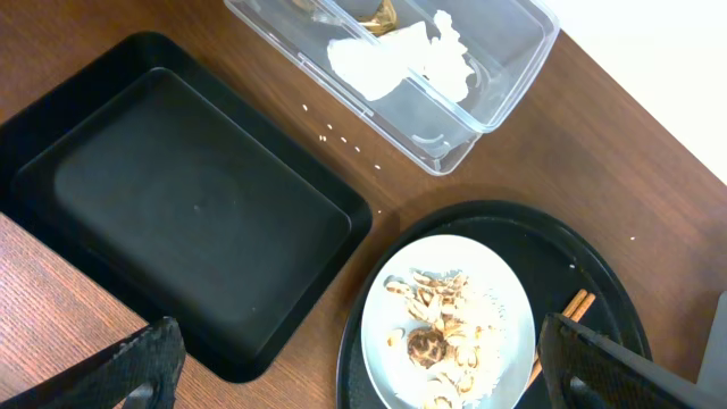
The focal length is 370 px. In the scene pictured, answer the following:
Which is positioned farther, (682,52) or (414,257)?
(682,52)

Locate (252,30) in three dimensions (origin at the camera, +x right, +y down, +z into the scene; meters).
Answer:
(-0.120, -0.189, 0.396)

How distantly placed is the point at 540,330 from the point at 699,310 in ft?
0.86

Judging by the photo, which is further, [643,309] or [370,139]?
[643,309]

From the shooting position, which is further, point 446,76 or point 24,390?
point 446,76

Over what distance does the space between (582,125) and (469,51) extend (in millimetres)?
192

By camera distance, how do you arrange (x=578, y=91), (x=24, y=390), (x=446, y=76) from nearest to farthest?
1. (x=24, y=390)
2. (x=446, y=76)
3. (x=578, y=91)

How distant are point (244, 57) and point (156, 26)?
3.50 inches

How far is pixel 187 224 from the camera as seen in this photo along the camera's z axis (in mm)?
328

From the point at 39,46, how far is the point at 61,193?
0.468 feet

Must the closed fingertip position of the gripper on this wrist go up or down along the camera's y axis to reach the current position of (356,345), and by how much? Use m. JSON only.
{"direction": "down", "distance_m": 0.095}

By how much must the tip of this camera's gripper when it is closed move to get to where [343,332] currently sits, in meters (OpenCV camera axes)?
(-0.017, 0.079, 0.232)

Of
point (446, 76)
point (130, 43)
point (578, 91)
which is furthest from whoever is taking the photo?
point (578, 91)

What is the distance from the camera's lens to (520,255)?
42.0cm

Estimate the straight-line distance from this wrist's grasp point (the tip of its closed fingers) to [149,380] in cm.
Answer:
4.9

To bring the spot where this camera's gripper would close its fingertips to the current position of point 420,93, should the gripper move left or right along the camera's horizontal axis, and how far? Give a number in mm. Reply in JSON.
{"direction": "right", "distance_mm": 53}

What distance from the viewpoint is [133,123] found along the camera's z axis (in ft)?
1.10

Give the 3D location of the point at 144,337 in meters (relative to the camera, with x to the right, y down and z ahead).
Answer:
(-0.048, 0.029, 0.079)

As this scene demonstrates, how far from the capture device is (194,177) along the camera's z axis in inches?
13.37

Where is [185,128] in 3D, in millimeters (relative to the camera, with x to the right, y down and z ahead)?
(-169, -72, 348)

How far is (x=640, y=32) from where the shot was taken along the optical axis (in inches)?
19.05

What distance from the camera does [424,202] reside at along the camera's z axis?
403mm

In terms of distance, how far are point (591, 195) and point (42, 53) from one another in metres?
0.62

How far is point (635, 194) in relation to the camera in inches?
19.76

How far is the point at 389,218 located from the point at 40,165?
312 millimetres

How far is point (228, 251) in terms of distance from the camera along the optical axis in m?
0.33

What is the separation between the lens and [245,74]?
0.38 meters
